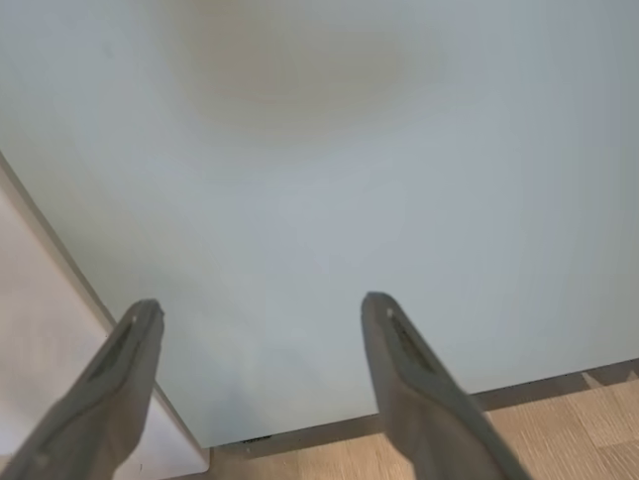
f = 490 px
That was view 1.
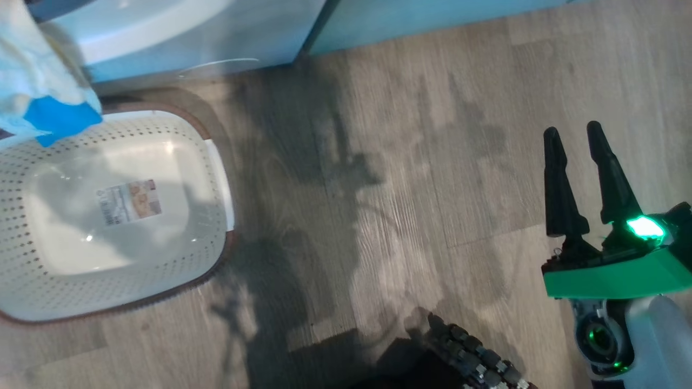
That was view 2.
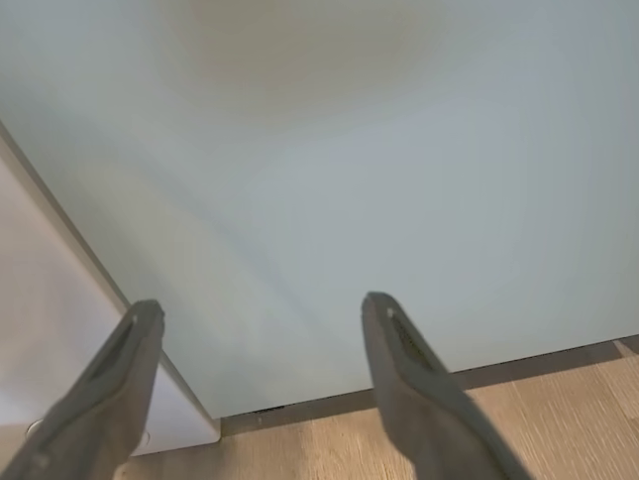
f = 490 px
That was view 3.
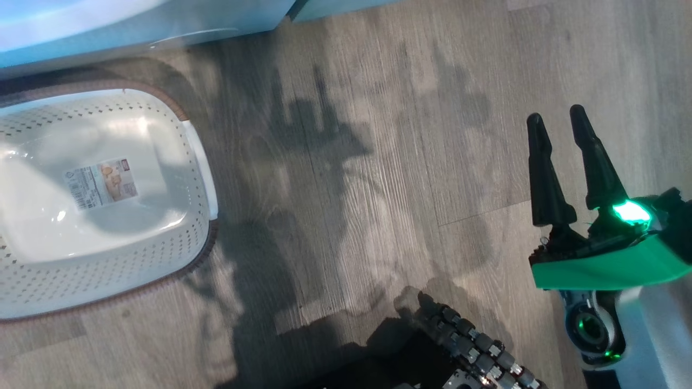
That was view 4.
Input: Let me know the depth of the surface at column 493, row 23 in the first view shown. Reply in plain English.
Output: It's 23.7 centimetres away.
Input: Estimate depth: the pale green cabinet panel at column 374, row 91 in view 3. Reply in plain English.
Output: Approximately 23.6 centimetres.
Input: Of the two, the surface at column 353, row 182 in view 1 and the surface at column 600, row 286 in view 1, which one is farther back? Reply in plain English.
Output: The farther one is the surface at column 600, row 286 in view 1.
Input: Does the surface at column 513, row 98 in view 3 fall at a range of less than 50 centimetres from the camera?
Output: yes
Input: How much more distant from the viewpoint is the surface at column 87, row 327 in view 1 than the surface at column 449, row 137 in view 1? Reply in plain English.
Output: Around 4.8 centimetres deeper.
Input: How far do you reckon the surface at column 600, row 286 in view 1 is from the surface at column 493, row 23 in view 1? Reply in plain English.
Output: 24.5 centimetres or so.
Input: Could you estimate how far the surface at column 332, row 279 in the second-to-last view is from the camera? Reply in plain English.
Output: Around 32.7 centimetres.
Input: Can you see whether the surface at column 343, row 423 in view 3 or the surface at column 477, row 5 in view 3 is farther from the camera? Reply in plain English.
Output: I think the surface at column 343, row 423 in view 3.
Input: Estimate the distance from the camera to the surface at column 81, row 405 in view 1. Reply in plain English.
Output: About 7.4 centimetres from the camera.
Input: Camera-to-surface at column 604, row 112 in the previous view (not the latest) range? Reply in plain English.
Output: Roughly 26.7 centimetres from the viewpoint.
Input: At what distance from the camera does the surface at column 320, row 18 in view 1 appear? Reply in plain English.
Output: It's roughly 21.9 centimetres from the lens.
